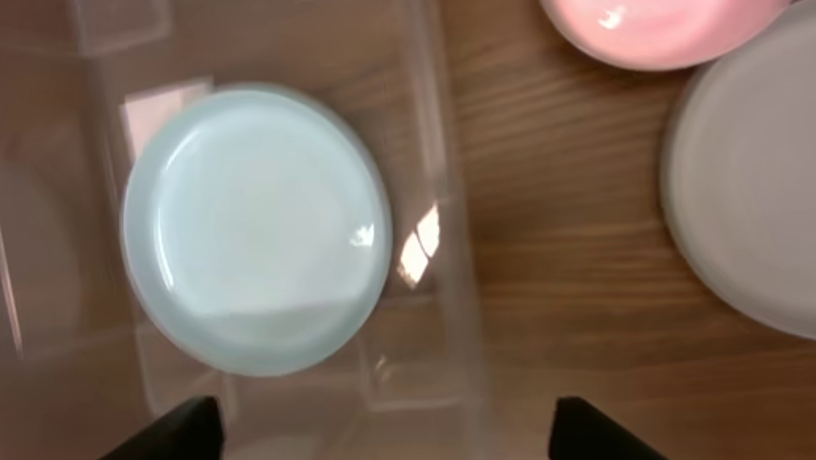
distance, fingertips to the plate at (257, 221) = 26.3 cm.
shift to point the jaws at the container at (27, 42) = 23.7 cm left; 4.9 cm up.
depth of the container at (27, 42) = 34.2 cm.
